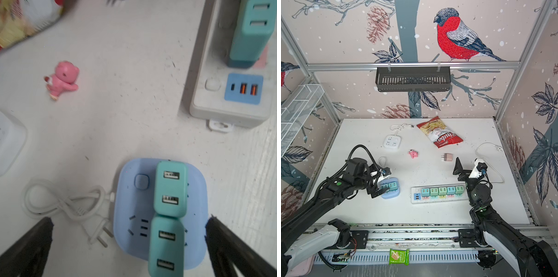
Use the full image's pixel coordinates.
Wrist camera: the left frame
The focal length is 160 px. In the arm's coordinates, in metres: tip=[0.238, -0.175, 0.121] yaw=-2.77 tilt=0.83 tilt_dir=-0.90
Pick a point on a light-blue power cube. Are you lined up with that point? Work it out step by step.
Light-blue power cube: at (132, 210)
Spot straight below the gripper: (149, 209)
Error right in the image ~ -0.019 m
Error up in the image ~ -0.001 m
Image right, in the arm's axes = (cos(yaw), sin(yaw)) = (cos(-2.77), sin(-2.77)) = (-0.932, -0.363)
Image up, in the arm's axes = (-sin(yaw), cos(yaw)) = (0.363, -0.932)
Move = error right * image right + error up * image up = -0.019 * (-0.932, -0.363) + (-0.001) * (0.363, -0.932) = (0.017, 0.008) m
New position = tip + move = (0.238, -0.175) + (0.017, 0.008) = (0.255, -0.167) m
Length of the move = sqrt(0.017**2 + 0.008**2) = 0.019 m
Lined up (within 0.02 m)? 0.019 < 0.02, so yes
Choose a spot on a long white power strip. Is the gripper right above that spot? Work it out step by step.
Long white power strip: at (212, 100)
Spot straight below the gripper: (149, 209)
Error right in the image ~ 0.079 m
Error up in the image ~ 0.110 m
Image right, in the arm's axes = (cos(yaw), sin(yaw)) = (cos(-2.77), sin(-2.77)) = (-0.932, -0.363)
Image up, in the arm's axes = (-sin(yaw), cos(yaw)) = (0.363, -0.932)
Move = error right * image right + error up * image up = 0.079 * (-0.932, -0.363) + 0.110 * (0.363, -0.932) = (-0.034, -0.131) m
New position = tip + move = (0.238, -0.175) + (-0.034, -0.131) = (0.204, -0.306) m
Length of the move = sqrt((-0.034)**2 + (-0.131)**2) = 0.135 m
Lined up (within 0.02 m)? 0.135 >= 0.02, so no
